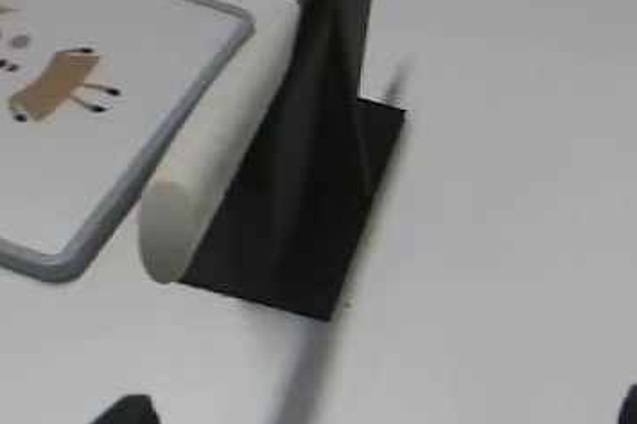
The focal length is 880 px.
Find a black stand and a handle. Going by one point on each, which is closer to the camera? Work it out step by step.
Black stand: at (279, 247), depth ≈ 39.2 cm
Handle: at (194, 175), depth ≈ 26.2 cm
Depths: 26.2 < 39.2
Answer: handle
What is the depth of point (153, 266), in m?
0.270
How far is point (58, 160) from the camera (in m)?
0.442
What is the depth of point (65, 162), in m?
0.443
